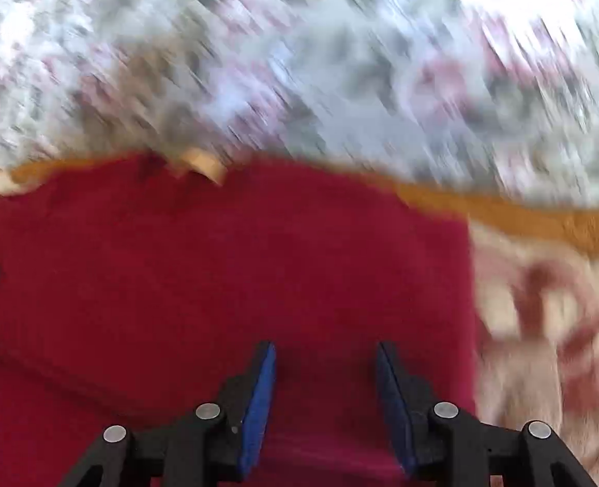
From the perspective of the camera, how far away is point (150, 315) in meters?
0.157

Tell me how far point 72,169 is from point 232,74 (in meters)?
0.194

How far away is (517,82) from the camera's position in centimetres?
19.4

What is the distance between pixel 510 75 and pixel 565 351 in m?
0.215

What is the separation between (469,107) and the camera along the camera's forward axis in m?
0.216

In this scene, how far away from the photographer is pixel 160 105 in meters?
0.266

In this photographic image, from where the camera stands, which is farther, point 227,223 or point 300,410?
point 227,223

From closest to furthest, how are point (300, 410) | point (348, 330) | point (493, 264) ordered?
point (300, 410) → point (348, 330) → point (493, 264)

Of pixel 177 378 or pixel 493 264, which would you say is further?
pixel 493 264

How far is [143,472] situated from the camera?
0.200ft

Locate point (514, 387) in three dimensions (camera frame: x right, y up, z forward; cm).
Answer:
(11.5, -7.5, 12.9)

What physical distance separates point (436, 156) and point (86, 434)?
31.0cm

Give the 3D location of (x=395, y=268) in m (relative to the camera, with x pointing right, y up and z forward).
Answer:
(0.052, -0.013, 0.168)

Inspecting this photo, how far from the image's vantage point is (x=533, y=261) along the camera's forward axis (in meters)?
0.188

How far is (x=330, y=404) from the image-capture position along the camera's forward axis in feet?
0.404

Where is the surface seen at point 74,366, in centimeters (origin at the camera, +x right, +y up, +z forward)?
(-12.2, -6.2, 13.1)

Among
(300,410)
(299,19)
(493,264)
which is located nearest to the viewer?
(300,410)

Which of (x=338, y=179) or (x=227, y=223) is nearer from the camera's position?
(x=227, y=223)

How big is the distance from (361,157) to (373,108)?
0.045 meters

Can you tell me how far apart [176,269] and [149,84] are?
0.648ft

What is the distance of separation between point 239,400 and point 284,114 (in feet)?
0.755

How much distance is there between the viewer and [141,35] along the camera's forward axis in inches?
9.20

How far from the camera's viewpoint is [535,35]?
0.566 ft
